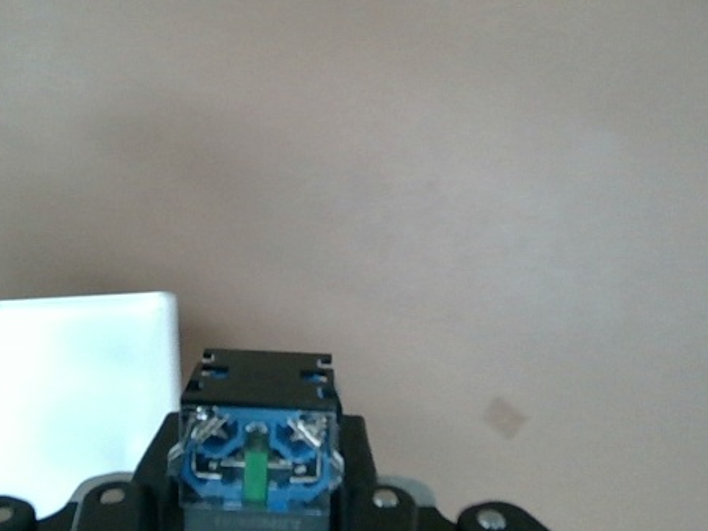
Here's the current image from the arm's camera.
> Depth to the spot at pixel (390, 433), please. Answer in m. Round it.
about 0.52 meters
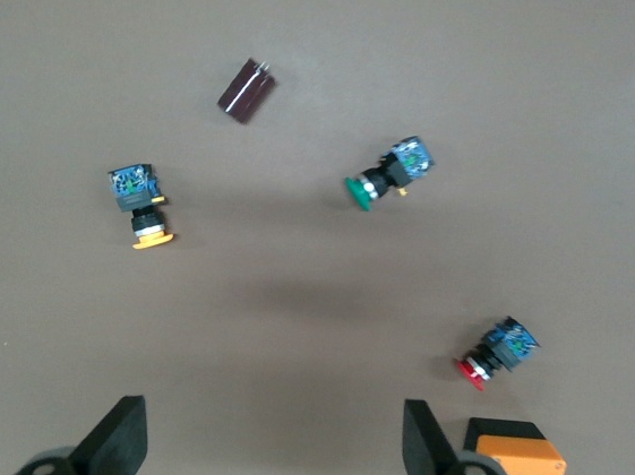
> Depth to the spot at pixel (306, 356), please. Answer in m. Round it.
about 0.47 meters
